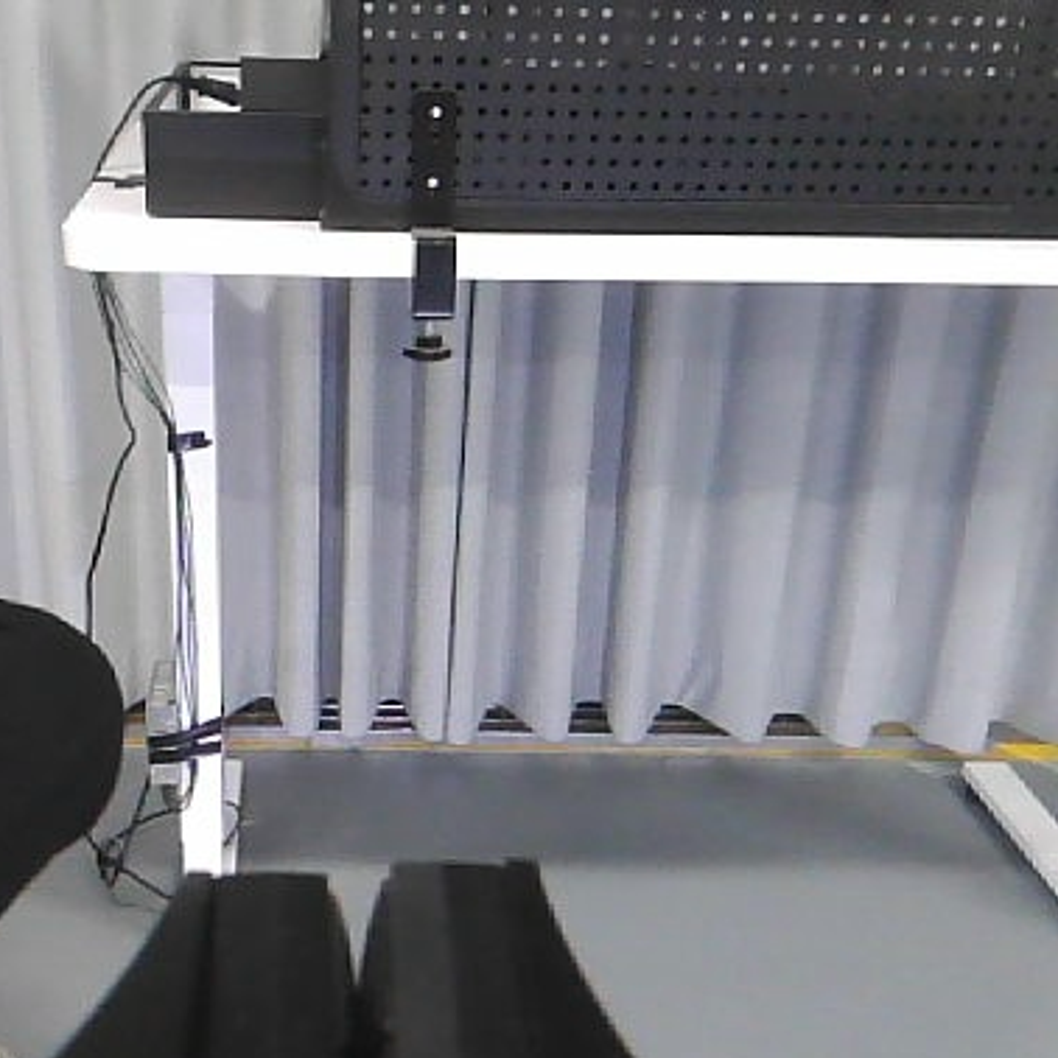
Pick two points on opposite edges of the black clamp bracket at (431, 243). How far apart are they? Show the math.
Actual size ≈ 18.2 cm
Endpoints: (428, 362), (435, 91)
Size in the image = √((435 − 428)² + (362 − 91)²) = 271 px
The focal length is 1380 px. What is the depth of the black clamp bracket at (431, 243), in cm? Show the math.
Distance from the camera = focal length × actual size ÷ size in the image = 1380 × 18.2 ÷ 271 = 92.7 cm
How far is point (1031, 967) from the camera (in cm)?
158.3
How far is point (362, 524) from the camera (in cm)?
179.8
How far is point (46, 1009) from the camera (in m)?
1.47
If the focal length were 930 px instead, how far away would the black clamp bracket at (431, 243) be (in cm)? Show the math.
Distance from the camera = focal length × actual size ÷ size in the image = 930 × 18.2 ÷ 271 = 62.5 cm
